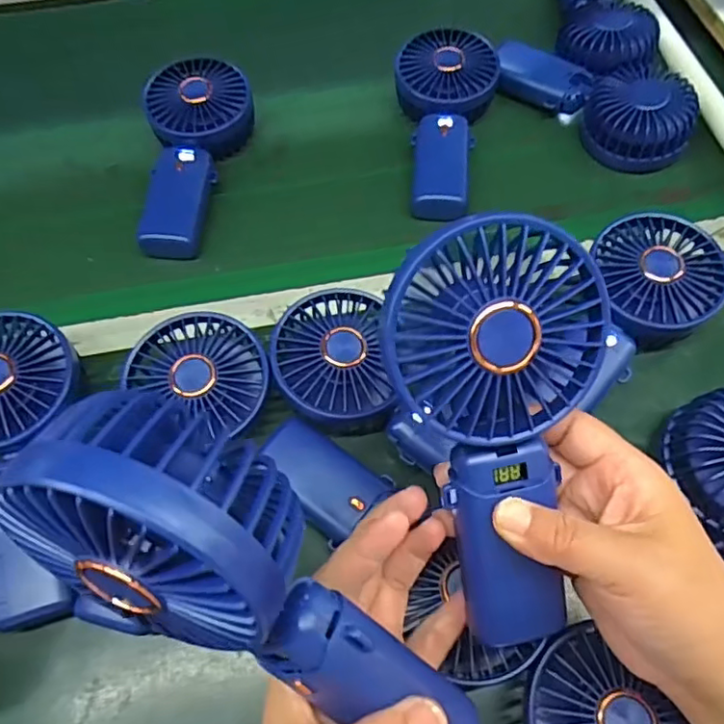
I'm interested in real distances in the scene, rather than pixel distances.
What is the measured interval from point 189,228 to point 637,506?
36.0 centimetres

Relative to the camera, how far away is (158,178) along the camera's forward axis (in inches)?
18.22

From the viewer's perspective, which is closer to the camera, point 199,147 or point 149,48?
point 199,147

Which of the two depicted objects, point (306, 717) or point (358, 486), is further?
point (358, 486)

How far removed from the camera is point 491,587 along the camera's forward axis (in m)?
0.261

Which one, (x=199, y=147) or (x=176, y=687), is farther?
(x=199, y=147)

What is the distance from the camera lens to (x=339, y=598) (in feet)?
0.671

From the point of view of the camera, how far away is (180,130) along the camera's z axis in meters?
0.482

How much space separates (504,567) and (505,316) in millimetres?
110

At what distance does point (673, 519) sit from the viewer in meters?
0.237

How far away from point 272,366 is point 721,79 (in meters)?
0.463

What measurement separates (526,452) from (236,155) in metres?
0.388

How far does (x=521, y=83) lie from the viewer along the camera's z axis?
521 millimetres

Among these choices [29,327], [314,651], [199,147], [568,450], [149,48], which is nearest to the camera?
[314,651]

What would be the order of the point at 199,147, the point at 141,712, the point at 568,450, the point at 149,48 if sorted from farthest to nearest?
the point at 149,48 → the point at 199,147 → the point at 141,712 → the point at 568,450

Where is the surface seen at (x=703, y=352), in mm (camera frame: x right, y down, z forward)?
(253, -7, 449)

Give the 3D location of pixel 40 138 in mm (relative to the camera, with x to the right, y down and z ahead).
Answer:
(-286, -200, 540)

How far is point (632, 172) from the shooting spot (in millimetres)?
506

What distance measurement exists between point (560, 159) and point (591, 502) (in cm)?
37.9

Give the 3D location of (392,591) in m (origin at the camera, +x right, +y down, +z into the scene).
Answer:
(0.014, 0.106, 0.280)

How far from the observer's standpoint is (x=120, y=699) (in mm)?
329

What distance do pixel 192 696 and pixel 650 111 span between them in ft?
1.695

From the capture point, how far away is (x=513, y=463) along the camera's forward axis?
9.85 inches
